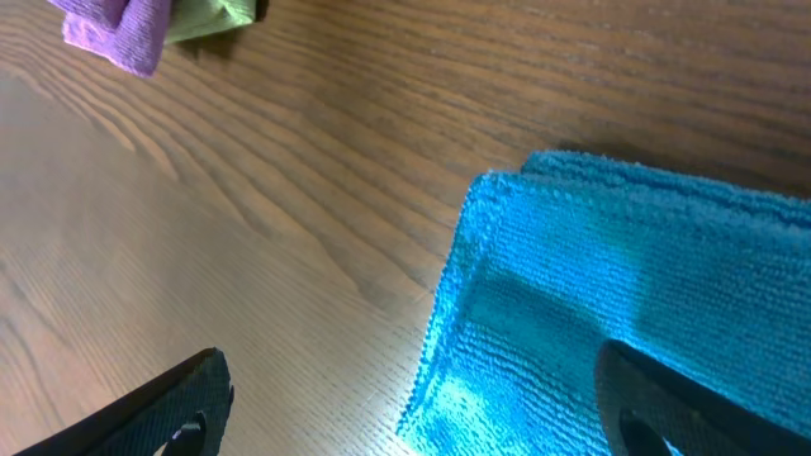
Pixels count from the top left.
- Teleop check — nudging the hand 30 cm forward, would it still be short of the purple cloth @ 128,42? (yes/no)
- No
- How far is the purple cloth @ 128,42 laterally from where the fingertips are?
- Left: 14.0 cm
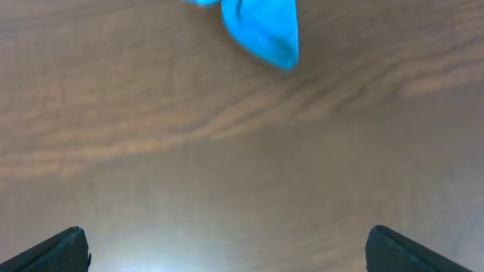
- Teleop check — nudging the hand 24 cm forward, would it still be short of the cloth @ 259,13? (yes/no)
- Yes
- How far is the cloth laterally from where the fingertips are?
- Right: 4.2 cm
